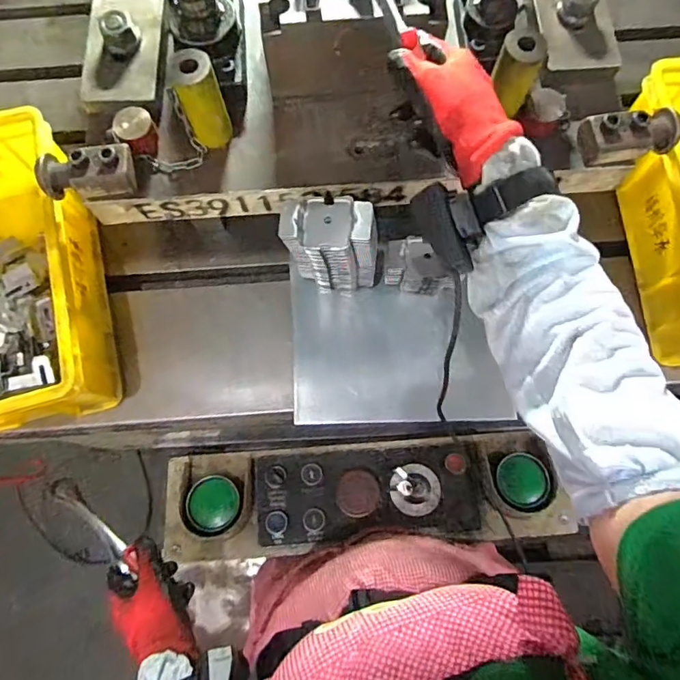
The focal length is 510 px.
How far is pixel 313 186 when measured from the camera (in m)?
0.548

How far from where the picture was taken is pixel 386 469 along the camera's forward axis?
2.345ft

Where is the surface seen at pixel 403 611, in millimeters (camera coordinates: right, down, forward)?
(38, 162, 303)

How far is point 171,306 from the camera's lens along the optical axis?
0.641 m

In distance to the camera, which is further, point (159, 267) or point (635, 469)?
point (159, 267)

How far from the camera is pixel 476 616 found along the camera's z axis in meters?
0.287

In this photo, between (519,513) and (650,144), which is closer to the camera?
(650,144)

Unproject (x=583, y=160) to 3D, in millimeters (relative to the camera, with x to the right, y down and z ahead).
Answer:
(261, -193, 545)

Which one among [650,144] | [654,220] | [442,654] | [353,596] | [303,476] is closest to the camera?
[442,654]

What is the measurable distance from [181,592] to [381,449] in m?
0.310

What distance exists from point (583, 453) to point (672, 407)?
0.230ft

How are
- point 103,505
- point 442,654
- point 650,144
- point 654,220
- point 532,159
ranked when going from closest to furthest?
point 442,654
point 532,159
point 650,144
point 654,220
point 103,505

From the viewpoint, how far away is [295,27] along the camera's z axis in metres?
0.484

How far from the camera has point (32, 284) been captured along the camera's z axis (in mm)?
611

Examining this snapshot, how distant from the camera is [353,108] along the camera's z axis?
0.555 m

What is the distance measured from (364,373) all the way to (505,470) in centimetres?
23.8

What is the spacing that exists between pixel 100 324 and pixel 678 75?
75.8cm

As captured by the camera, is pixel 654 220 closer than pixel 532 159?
No

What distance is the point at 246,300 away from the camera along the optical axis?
0.643 meters

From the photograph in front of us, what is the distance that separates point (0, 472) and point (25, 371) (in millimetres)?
871

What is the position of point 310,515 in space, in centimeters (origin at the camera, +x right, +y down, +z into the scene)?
(-4.0, 23.9, 69.0)

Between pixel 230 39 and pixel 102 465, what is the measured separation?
1.437 meters

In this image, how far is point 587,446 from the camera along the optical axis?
0.985 ft
